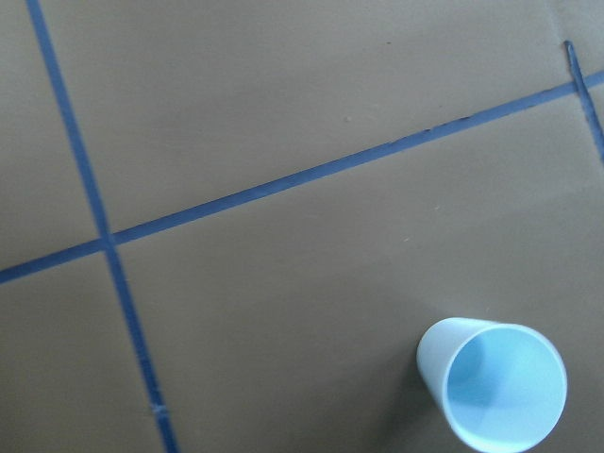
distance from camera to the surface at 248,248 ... 343 mm.
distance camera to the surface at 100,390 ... 332 mm.
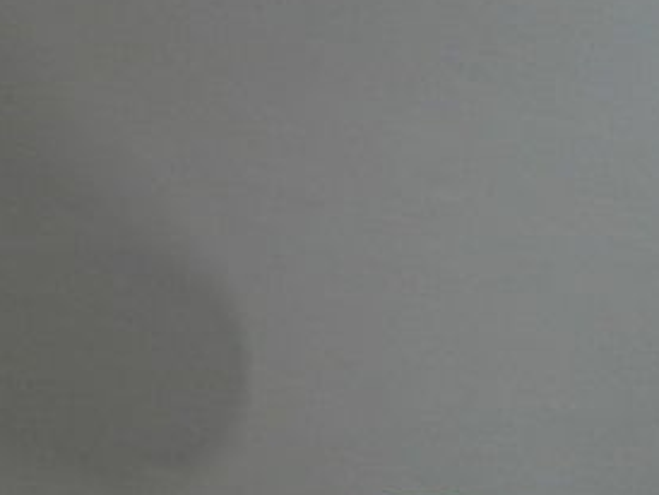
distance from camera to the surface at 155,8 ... 253 mm.
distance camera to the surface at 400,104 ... 269 mm.
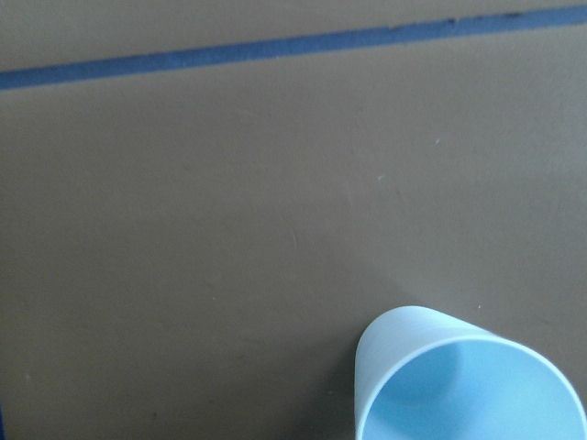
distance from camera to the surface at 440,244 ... 226 mm.
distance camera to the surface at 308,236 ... 228 mm.
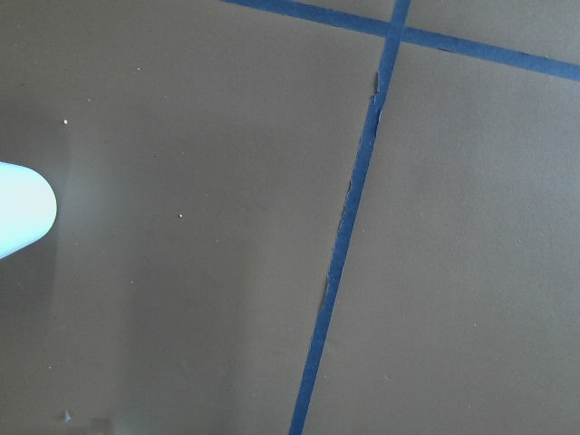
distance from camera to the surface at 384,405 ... 316 mm.
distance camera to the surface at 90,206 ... 304 mm.
